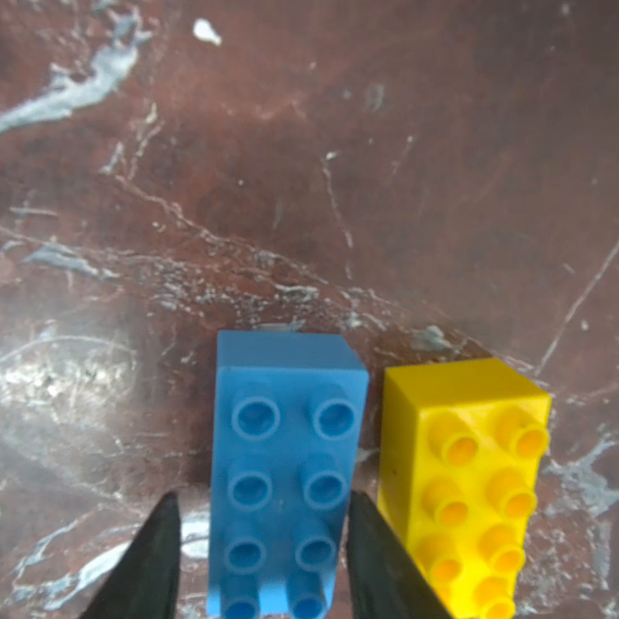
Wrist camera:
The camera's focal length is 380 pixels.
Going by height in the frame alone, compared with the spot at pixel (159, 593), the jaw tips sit higher.
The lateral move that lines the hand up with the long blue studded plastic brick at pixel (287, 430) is 0.5 cm right.
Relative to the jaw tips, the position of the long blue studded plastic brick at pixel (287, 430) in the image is higher.
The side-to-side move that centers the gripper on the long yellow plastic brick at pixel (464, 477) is 4.7 cm right.
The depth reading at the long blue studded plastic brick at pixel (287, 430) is 8.3 cm.
